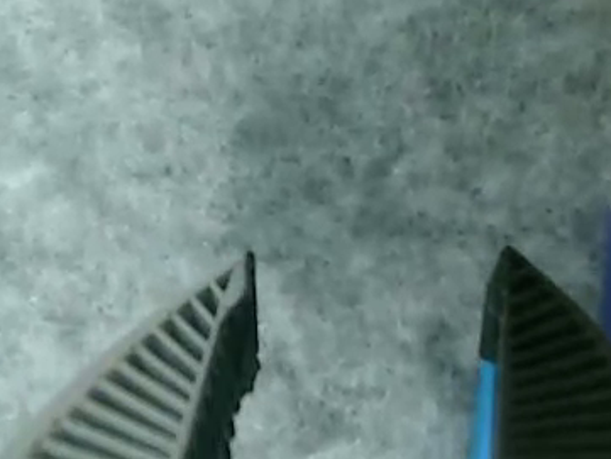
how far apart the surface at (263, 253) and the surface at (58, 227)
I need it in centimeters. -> ~3.7 cm
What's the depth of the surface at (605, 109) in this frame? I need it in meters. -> ~0.126 m
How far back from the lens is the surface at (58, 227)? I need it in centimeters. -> ~14.0 cm
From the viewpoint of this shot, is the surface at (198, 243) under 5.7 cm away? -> no
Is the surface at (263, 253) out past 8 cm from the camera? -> yes
